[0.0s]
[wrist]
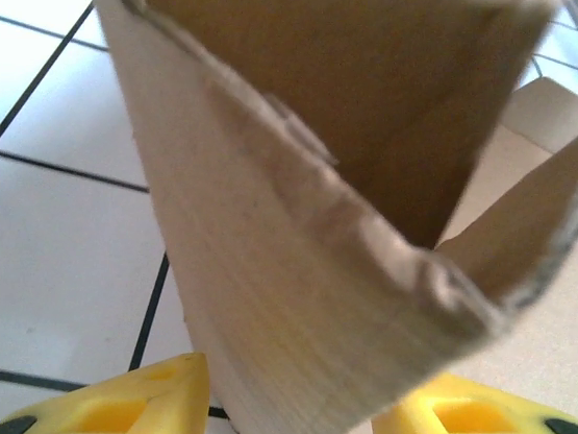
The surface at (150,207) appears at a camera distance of 0.211 meters.
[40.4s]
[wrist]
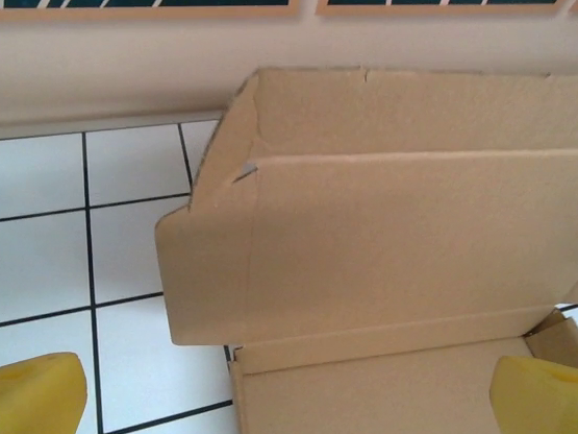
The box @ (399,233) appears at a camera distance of 0.223 meters.
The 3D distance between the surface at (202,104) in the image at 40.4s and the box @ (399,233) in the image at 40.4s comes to 0.339 meters.
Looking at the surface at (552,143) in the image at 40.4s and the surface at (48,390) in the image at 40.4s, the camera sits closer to the surface at (48,390) in the image at 40.4s.
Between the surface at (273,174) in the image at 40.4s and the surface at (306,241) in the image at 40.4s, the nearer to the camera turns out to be the surface at (273,174) in the image at 40.4s.
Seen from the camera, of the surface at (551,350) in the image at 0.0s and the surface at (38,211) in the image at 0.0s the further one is the surface at (551,350) in the image at 0.0s.
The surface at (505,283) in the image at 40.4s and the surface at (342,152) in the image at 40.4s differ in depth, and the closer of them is the surface at (342,152) in the image at 40.4s.
